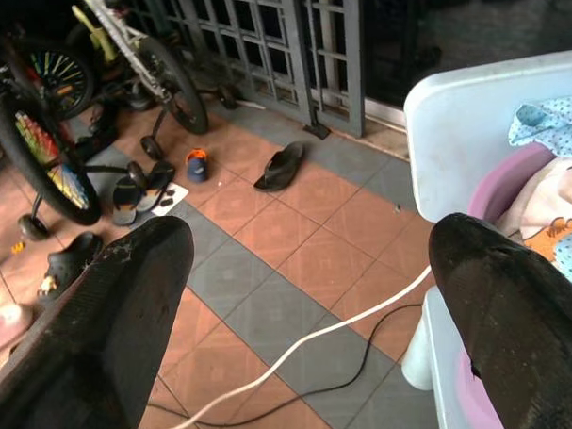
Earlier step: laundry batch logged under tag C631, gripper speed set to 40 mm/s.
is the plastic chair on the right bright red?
No, the chair on the right is white or very pale blue.

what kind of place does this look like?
It looks like a porch or entryway by a metal gate, with bikes and footwear lying around.

Work out how far the point at (532,360) is from the camera's viewpoint. (Unit: centimeters) No need to be exact. Use a full sentence.
Relative to the camera, the point at (532,360) sits at a depth of 6 cm.

From the camera, how far is the tiled floor at (295,225) (centimeters)? No need to be exact. Use a full sentence.
Relative to the camera, the tiled floor at (295,225) sits at a depth of 111 cm.

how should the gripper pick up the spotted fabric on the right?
Pinch a loose fold and lift gently.

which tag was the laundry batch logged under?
The laundry batch was logged under tag C631.

How far is the point at (239,45) beyond the point at (518,188) as seen from the camera (centimeters)? No need to be exact. Use a full sentence.
Depth-wise, the point at (239,45) exceeds the point at (518,188) by 100 cm.

Less than 200 cm from the camera: is that where the point at (320,257) is?
Yes

